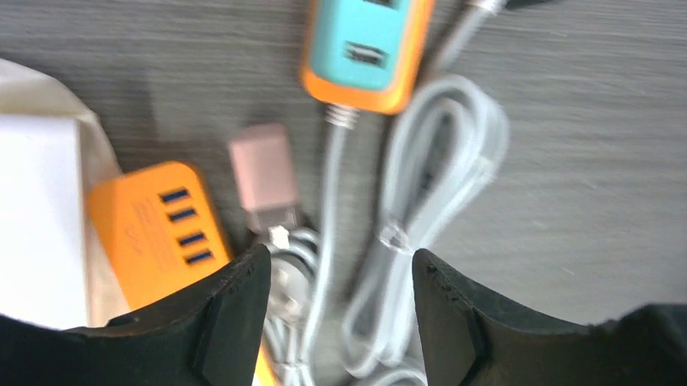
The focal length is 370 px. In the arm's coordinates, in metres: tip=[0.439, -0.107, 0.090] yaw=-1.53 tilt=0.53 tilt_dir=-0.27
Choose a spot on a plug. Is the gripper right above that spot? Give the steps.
Plug: at (367, 33)
Going straight down, the gripper lands at: (323, 204)
Offset right in the image ≈ 0.013 m
Offset up in the image ≈ 0.082 m
Image right, in the arm's axes = (cos(yaw), sin(yaw)) = (cos(-1.53), sin(-1.53)) = (0.041, -0.999)
Image up, in the arm's axes = (-sin(yaw), cos(yaw)) = (0.999, 0.041)
Move = offset right · image right + offset up · image up = 0.013 · (0.041, -0.999) + 0.082 · (0.999, 0.041) = (0.082, -0.010) m
Goal = tip + move = (0.439, -0.107) + (0.082, -0.010) = (0.521, -0.117) m
Distance to move = √(0.082² + (-0.010)²) = 0.083 m
Lined up (within 0.02 m)? 0.083 ≥ 0.02, so no
